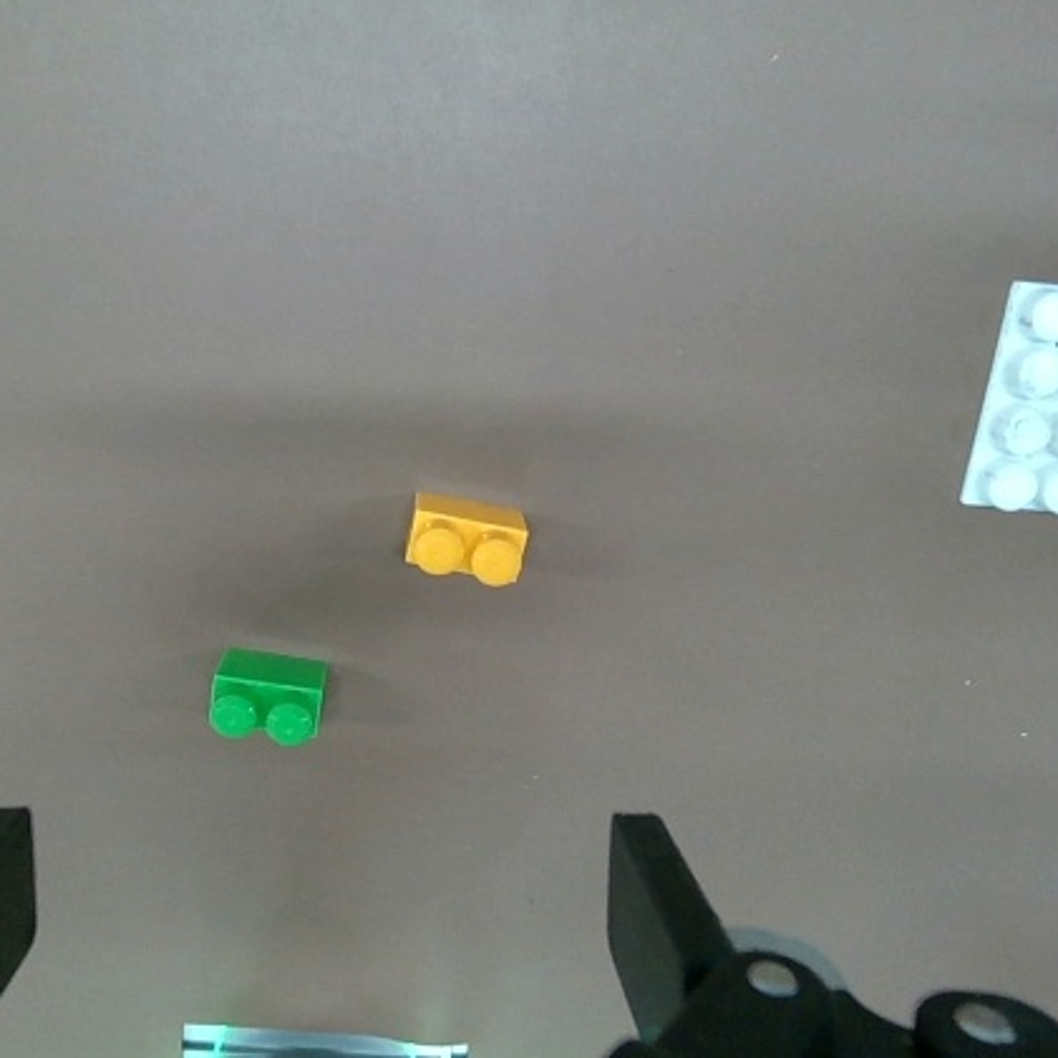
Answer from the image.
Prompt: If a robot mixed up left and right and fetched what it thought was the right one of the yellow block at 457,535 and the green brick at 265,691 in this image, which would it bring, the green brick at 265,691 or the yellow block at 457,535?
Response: the green brick

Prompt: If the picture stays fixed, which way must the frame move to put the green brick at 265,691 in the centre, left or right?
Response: left

